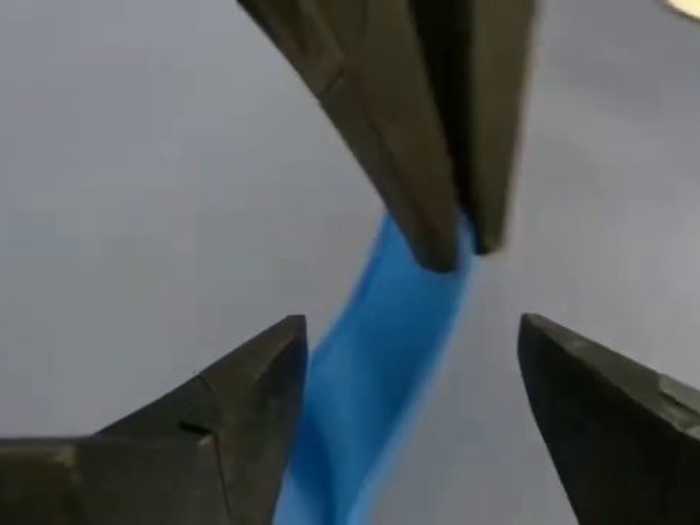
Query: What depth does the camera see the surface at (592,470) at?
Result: Depth: 7.6 cm.
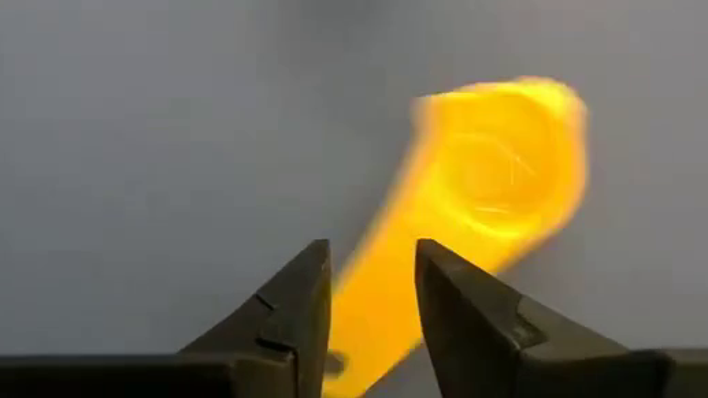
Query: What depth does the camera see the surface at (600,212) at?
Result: Depth: 17.9 cm.
